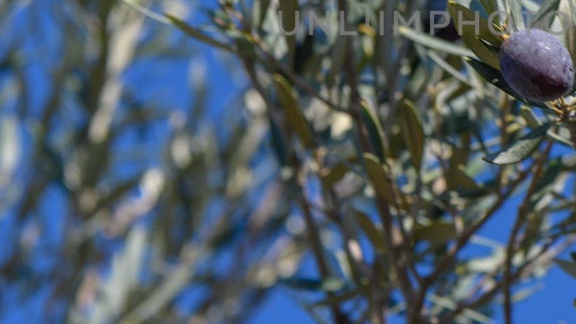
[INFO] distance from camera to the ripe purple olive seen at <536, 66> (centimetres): 51
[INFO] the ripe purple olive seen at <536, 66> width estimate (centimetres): 2
